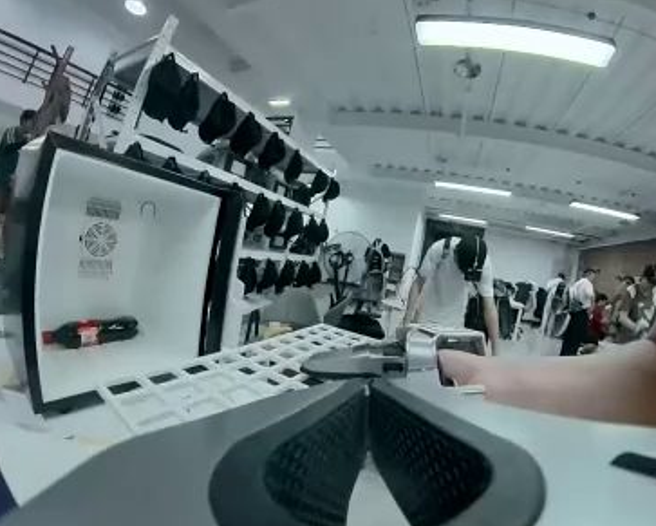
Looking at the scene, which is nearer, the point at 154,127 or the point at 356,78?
the point at 154,127

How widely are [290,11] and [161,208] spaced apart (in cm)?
202.3

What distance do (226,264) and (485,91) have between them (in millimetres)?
2693

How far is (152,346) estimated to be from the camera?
0.651m

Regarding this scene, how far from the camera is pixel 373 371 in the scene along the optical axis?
24.8 centimetres

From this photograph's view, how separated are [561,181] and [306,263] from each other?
397.7 cm

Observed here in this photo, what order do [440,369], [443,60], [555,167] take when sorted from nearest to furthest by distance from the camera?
[440,369] → [443,60] → [555,167]

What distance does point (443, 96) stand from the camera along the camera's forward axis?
2.335m

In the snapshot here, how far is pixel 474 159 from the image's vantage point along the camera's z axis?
11.419 feet

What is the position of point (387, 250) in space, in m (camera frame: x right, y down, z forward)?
(1.065, -0.227, 4.805)

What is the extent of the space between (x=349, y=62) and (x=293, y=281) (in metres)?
2.068

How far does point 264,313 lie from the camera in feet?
6.688

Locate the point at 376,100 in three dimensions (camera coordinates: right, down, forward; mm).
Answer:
(512, -1837, 2750)

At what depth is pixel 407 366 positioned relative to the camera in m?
0.231

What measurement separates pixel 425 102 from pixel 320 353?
306.2cm

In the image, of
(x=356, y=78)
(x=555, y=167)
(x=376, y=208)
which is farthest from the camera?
(x=376, y=208)

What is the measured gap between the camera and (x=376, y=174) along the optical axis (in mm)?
4532

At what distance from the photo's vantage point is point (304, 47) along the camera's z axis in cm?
208.9

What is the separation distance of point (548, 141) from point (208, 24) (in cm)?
346.4

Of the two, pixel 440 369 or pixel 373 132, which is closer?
pixel 440 369

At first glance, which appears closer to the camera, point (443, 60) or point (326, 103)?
point (443, 60)

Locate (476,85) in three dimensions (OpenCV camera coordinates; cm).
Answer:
(131.6, -163.4, 198.8)

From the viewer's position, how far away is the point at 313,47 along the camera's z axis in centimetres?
207.4
